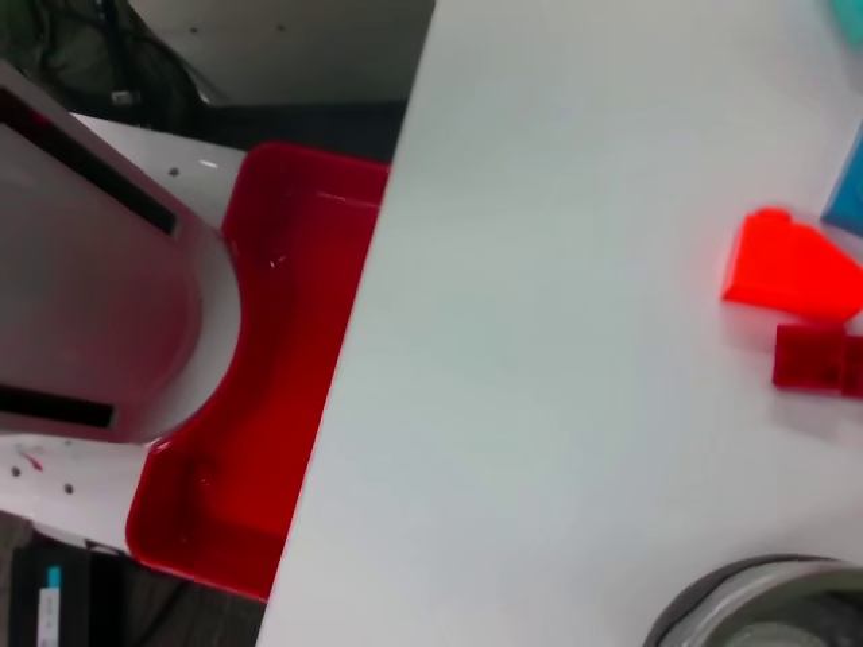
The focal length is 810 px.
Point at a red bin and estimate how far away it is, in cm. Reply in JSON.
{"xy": [270, 432], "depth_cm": 69.2}
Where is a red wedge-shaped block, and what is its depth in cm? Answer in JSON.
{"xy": [796, 267], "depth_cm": 20.6}
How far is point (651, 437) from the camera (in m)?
0.216
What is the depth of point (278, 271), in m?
0.733
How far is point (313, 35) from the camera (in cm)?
87.6
